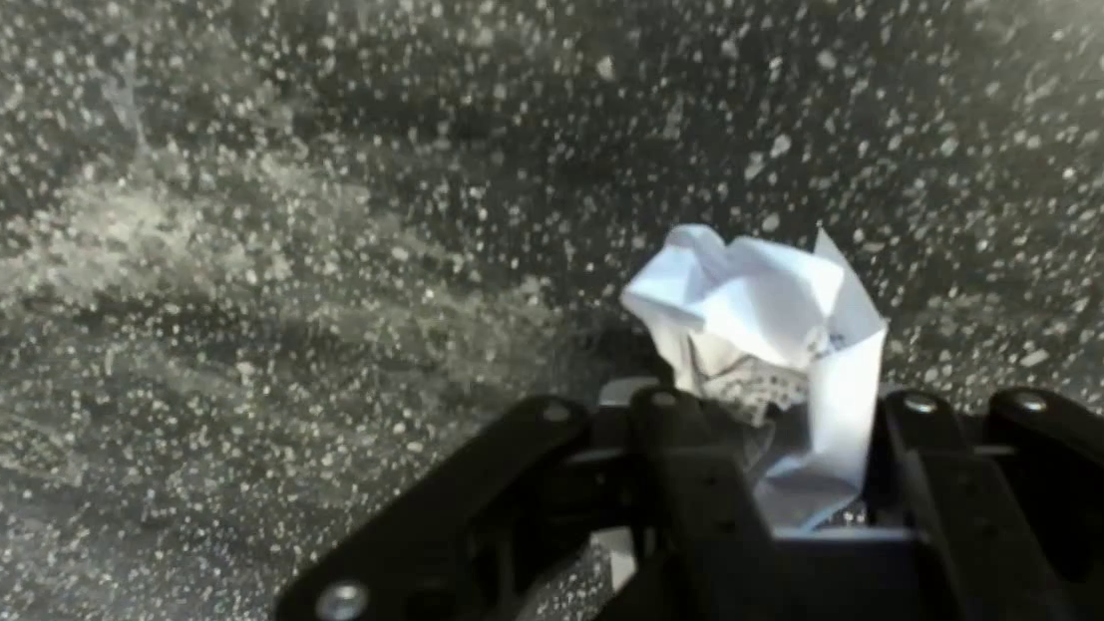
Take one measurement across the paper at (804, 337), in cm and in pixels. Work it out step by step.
True span ≈ 3.4 cm
Endpoints: (712, 399), (868, 295)
Span in the image = sqrt((868 - 712)^2 + (399 - 295)^2) = 187 px
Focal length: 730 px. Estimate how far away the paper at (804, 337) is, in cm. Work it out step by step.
Distance = focal length * true span / span in the image = 730 * 3.4 / 187 = 13.3 cm
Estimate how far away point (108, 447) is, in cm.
20.8
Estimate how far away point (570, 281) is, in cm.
16.8
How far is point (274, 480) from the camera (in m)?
0.206
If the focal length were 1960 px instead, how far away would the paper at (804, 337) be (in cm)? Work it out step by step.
Distance = focal length * true span / span in the image = 1960 * 3.4 / 187 = 35.6 cm
